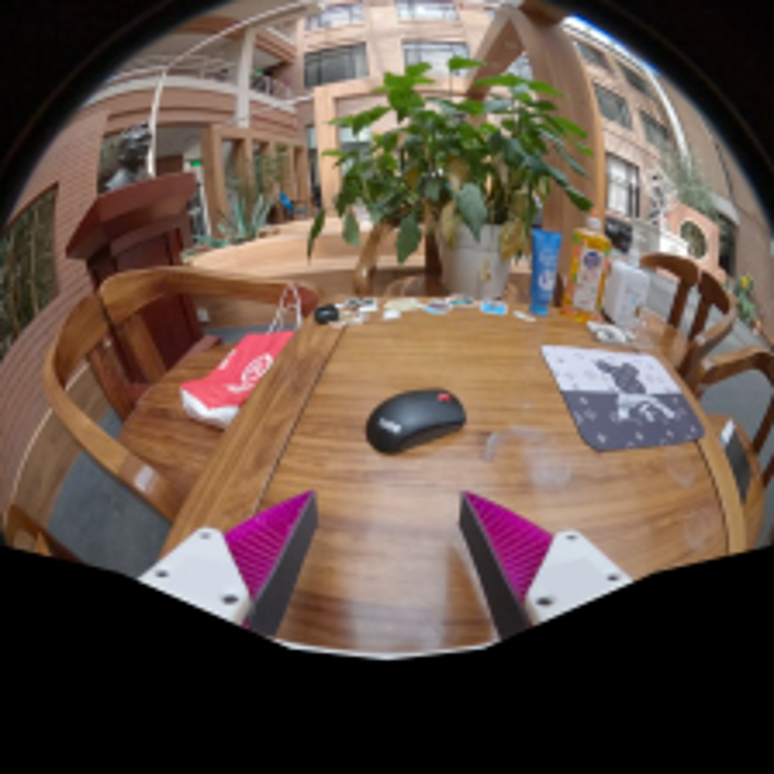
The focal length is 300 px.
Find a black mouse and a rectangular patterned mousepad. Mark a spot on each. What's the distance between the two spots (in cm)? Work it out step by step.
Black mouse: pixel (406, 419), depth ≈ 27.4 cm
Rectangular patterned mousepad: pixel (616, 402), depth ≈ 30.1 cm
Gap across the image ≈ 27.5 cm
Depth gap = 30.1 - 27.4 = 2.7 cm
Distance = √(gap across the image² + depth gap²) = √(27.5² + 2.7²) = 27.6 cm
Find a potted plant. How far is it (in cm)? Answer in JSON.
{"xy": [419, 160], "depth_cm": 68.7}
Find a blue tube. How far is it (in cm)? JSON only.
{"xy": [547, 247], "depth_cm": 43.2}
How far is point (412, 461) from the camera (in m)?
0.266
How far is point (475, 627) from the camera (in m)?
0.143
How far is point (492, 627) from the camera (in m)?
0.141
